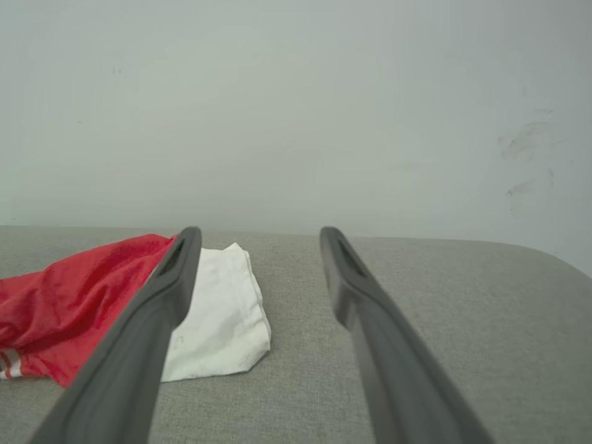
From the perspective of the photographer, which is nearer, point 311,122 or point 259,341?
point 259,341

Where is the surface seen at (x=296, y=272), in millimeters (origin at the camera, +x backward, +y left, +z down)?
(-360, 0, 59)

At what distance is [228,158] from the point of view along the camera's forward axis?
0.585 meters

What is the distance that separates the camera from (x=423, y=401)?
0.198 ft

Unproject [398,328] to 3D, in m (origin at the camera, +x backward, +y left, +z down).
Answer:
(-0.074, -0.024, 0.025)

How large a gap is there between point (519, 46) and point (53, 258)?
778mm

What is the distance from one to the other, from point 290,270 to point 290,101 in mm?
330

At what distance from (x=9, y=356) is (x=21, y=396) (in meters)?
0.038

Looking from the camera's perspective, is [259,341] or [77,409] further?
[259,341]

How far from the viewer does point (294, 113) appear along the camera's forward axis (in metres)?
0.552

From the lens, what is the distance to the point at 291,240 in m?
0.445

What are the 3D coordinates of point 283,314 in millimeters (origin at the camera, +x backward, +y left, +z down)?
(-293, 12, 89)

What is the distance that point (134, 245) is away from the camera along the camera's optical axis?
29.0 cm

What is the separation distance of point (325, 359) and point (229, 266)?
0.378 ft

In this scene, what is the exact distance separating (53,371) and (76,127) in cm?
53.4

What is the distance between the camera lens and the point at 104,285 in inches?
9.79

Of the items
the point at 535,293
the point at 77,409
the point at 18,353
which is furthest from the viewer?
the point at 535,293

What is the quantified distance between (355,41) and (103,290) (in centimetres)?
52.0

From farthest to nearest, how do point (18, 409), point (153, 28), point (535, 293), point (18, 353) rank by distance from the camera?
point (153, 28) → point (535, 293) → point (18, 353) → point (18, 409)

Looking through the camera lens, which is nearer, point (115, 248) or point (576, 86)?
point (115, 248)

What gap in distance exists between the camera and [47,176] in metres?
0.602

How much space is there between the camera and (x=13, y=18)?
0.477 m

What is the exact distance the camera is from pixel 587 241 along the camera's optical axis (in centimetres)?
65.5
